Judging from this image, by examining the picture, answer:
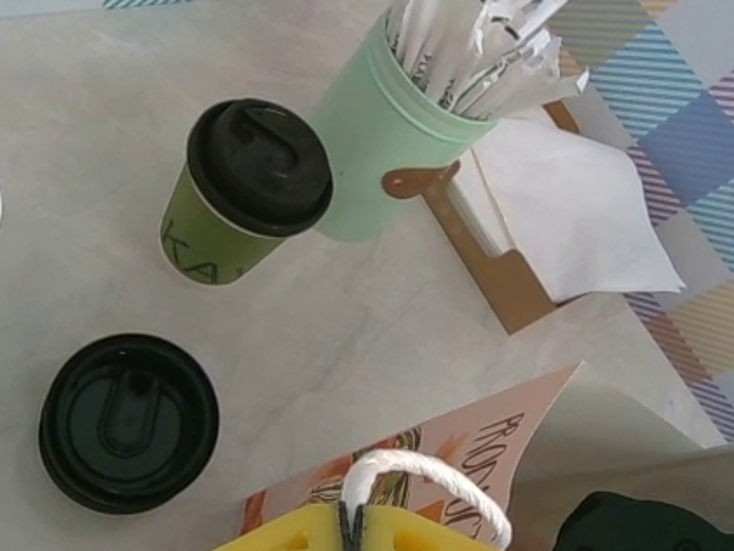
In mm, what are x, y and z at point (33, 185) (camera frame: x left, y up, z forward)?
(213, 57, 431)

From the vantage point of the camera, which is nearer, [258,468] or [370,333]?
[258,468]

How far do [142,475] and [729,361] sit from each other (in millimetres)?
656

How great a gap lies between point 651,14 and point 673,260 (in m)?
0.260

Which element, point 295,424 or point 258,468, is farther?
point 295,424

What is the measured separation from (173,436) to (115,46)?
314mm

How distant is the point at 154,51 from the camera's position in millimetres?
538

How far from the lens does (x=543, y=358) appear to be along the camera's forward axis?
616 mm

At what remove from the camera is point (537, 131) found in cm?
70.3

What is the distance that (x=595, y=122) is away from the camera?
0.767 meters

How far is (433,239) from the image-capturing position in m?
0.611

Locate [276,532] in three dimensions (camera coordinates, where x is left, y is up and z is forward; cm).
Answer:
(1.1, -3.1, 8.1)

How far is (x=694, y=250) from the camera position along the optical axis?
2.439 ft

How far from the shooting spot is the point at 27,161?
43.6cm

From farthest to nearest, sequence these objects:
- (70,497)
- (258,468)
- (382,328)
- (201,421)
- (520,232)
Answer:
(520,232)
(382,328)
(258,468)
(201,421)
(70,497)

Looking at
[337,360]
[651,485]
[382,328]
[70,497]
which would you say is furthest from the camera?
[382,328]

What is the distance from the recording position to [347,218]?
20.83 inches

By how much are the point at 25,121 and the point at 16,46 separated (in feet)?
0.214

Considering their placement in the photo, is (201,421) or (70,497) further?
(201,421)

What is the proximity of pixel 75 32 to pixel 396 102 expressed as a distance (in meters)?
0.255

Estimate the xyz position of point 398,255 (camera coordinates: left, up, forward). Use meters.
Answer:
(-0.026, 0.017, 0.579)

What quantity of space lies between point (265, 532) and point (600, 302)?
2.205ft

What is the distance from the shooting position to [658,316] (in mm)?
793
